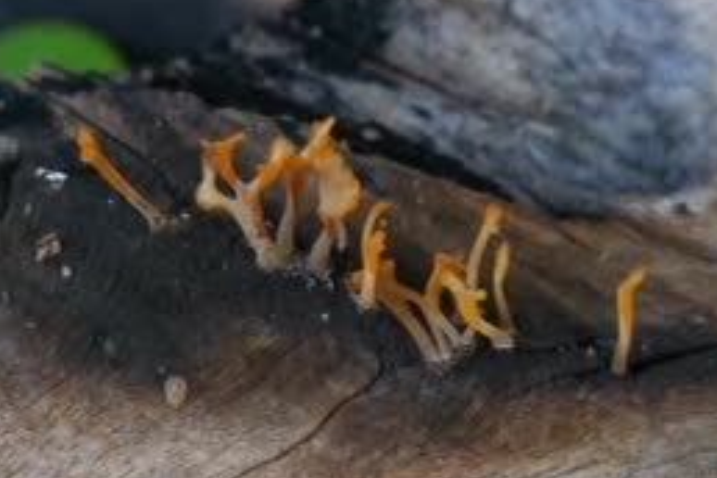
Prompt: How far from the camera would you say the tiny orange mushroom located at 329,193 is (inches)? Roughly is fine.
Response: 9

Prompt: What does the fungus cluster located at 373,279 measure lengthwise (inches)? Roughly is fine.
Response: 2

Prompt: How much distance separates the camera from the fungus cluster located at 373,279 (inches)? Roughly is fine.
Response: 9

